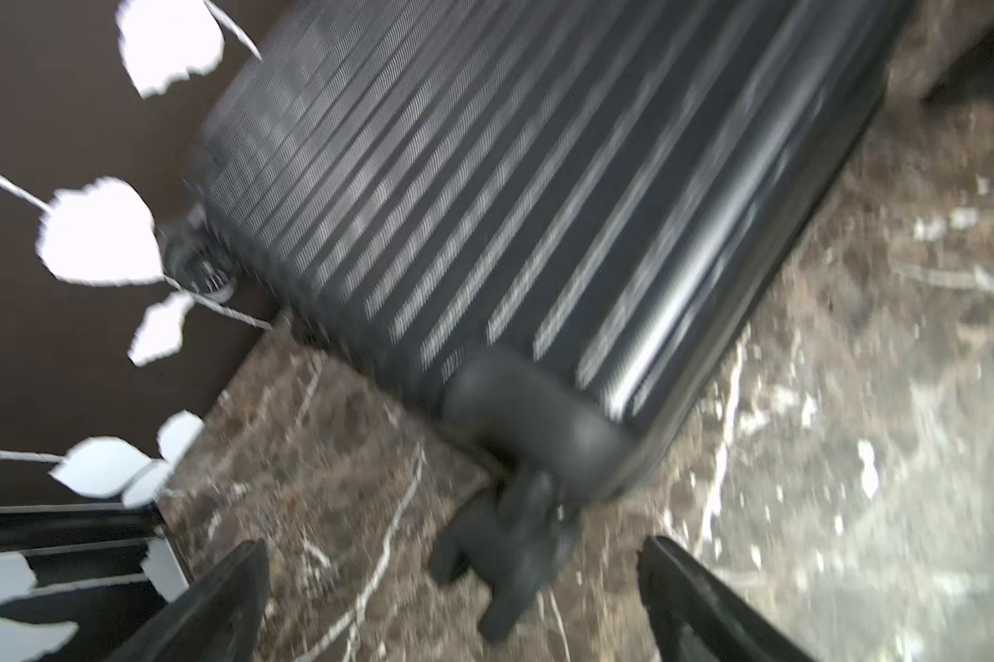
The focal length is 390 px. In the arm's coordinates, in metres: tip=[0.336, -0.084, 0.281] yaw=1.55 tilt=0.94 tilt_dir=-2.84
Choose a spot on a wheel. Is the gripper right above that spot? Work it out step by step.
Wheel: pixel (511, 557)
Where the gripper would land: (520, 540)
Offset right in the image ≈ -0.005 m
Offset up in the image ≈ -0.006 m
Image right, in the arm's axes = (cos(yaw), sin(yaw)) = (cos(1.55), sin(1.55)) = (0.021, 1.000)
Image up, in the arm's axes = (-sin(yaw), cos(yaw)) = (-1.000, 0.021)
Move = offset right × image right + offset up × image up = -0.005 × (0.021, 1.000) + (-0.006) × (-1.000, 0.021) = (0.006, -0.005) m
Goal = tip + move = (0.336, -0.084) + (0.006, -0.005) = (0.342, -0.089) m
Length of the move = √(0.006² + (-0.005)²) = 0.008 m
Lined up (within 0.02 m)? 0.008 < 0.02, so yes
